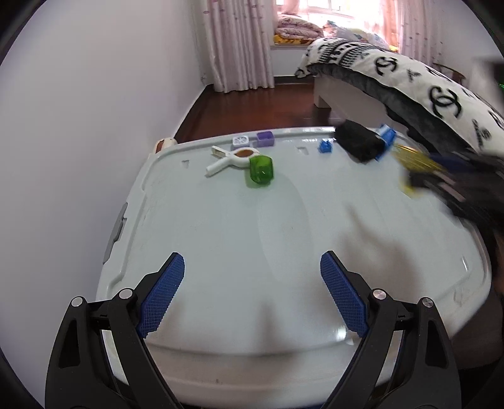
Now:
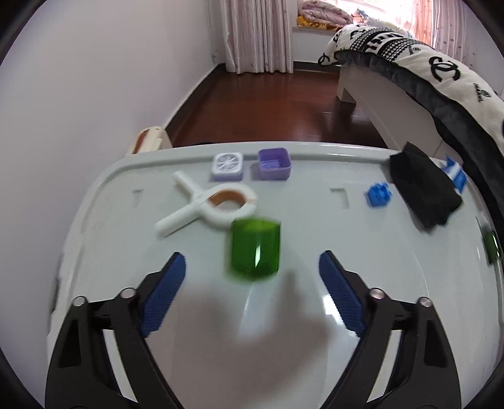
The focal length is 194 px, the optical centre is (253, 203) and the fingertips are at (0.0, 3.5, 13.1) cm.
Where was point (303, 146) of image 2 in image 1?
[282, 130]
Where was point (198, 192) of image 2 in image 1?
[227, 152]
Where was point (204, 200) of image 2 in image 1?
[232, 154]
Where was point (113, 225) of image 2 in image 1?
[171, 179]
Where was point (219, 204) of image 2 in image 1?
[240, 157]
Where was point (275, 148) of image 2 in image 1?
[265, 131]
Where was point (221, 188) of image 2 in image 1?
[240, 149]
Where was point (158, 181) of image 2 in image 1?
[199, 154]
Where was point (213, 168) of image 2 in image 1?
[233, 143]
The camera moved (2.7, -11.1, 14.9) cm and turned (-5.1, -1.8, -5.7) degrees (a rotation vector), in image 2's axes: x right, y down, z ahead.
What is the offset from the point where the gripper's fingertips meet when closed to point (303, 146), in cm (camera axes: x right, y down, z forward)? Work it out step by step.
In image 1: (282, 130)
Lens distortion: too large to triangulate
Estimated depth ≈ 21.4 cm
Right of the camera ≈ 5.8 cm
Down from the camera ≈ -6.7 cm
From the fingertips = (right, down, depth) − fingertips = (5.8, -6.7, 21.4) − (0.0, 3.5, 13.1) = (5.8, -10.2, 8.3) cm
Between the fingers? no
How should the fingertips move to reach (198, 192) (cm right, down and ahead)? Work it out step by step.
In image 1: (227, 152)
Lens distortion: small
With the camera's turn undone = (227, 152) rotated by (5.1, 1.8, 5.7) degrees = (239, 131)
Shift in y = 131 − 192 = -61 px
Pixels from centre = 131 − 203 = -72 px
Depth = (focal length × move down − pixels from centre × move ahead) ÷ shift = (194 × (-11.1) − (-72) × 14.9) ÷ (-61) = (-2153.4 − (-1072.8)) ÷ (-61) = -1080.6 ÷ (-61) = 17.7 cm
Right of the camera ≈ -5.2 cm
Down from the camera ≈ -1.1 cm
From the fingertips = (right, down, depth) − fingertips = (-5.2, -1.1, 17.7) − (0.0, 3.5, 13.1) = (-5.2, -4.6, 4.6) cm
Between the fingers? no
